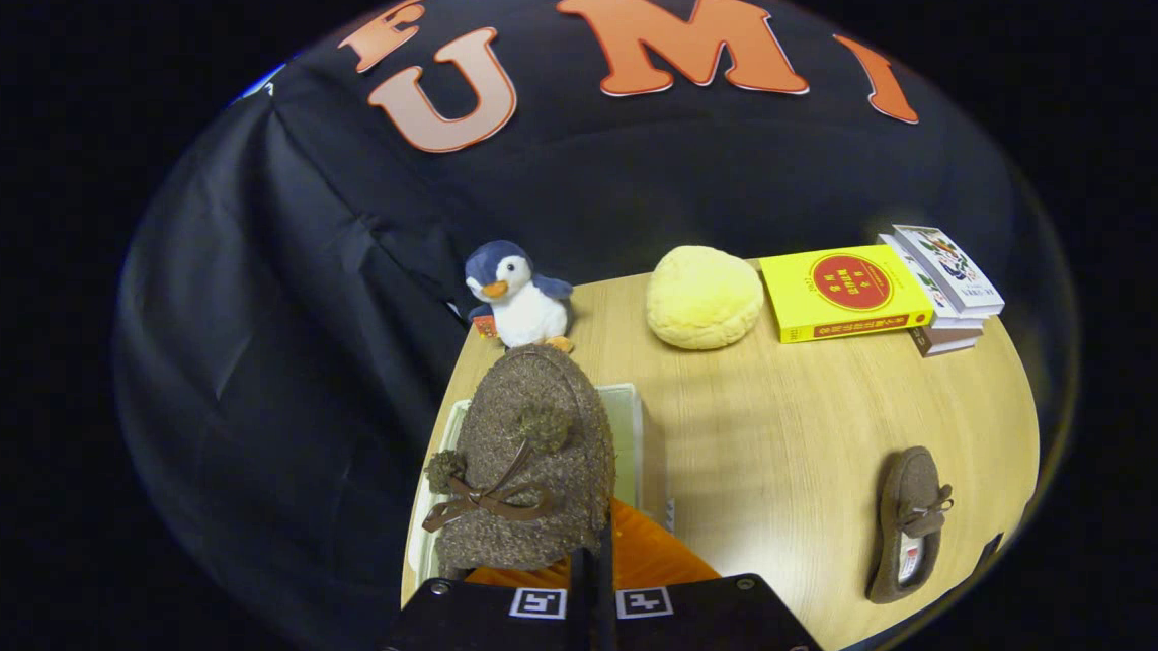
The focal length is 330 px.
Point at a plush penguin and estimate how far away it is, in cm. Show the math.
Location: (527, 298)
Opposite edges: (475, 295), (569, 295)
Size in the image = 569 − 475 = 94 px
Actual size ≈ 14.6 cm
Distance from the camera = focal length × actual size ÷ size in the image = 330 × 14.6 ÷ 94 = 51.3 cm
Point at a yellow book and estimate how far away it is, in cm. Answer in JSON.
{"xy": [842, 290], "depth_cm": 39.6}
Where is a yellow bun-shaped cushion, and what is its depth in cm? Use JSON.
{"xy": [702, 288], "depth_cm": 40.3}
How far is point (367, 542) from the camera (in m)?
0.567
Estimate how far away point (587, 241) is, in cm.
68.0
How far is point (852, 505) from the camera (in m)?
0.272
